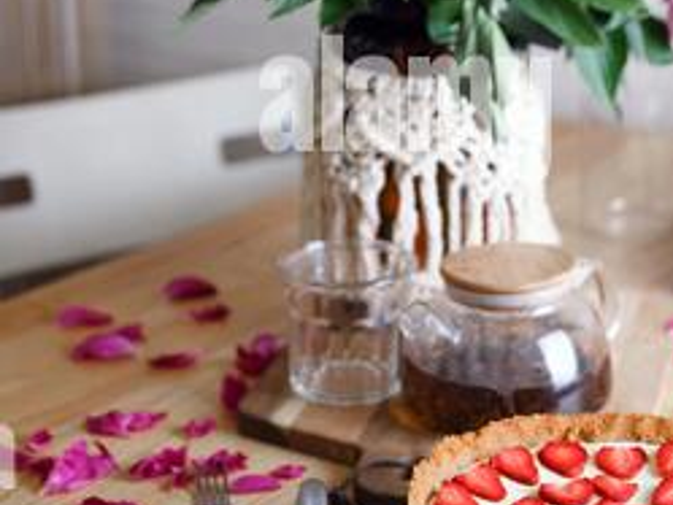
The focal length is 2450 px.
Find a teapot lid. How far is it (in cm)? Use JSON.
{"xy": [506, 268], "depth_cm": 160.1}
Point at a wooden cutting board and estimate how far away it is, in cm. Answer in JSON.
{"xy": [395, 419], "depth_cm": 164.1}
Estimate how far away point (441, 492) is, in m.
1.450
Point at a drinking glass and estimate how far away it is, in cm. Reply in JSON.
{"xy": [344, 320], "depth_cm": 171.3}
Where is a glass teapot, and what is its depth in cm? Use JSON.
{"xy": [506, 338], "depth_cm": 159.5}
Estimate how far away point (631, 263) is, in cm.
199.8
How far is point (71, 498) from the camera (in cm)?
157.4
